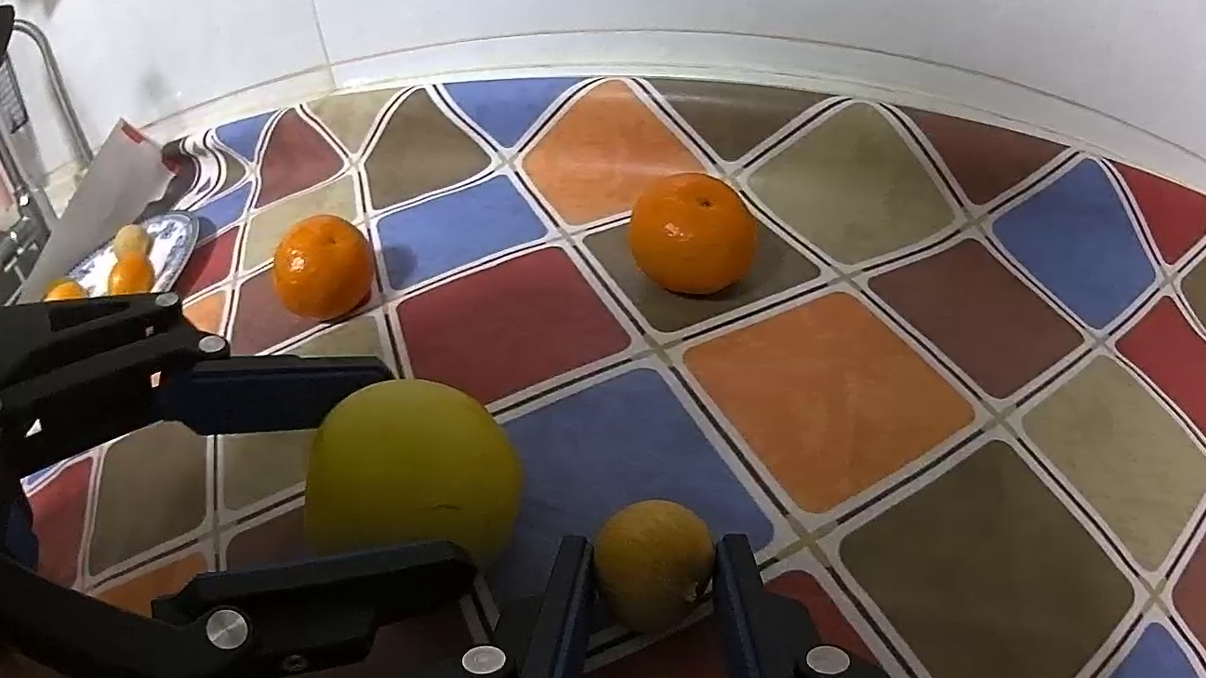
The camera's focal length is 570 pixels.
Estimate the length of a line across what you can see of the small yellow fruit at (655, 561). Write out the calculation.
Physical span ~ 2.8 cm
Edge pixels: (640, 501), (671, 626)
Apparent span = sqrt((671 - 640)**2 + (626 - 501)**2) = 129 px
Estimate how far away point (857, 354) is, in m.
0.176
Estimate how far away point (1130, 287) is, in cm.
19.1
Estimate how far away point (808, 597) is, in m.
0.126
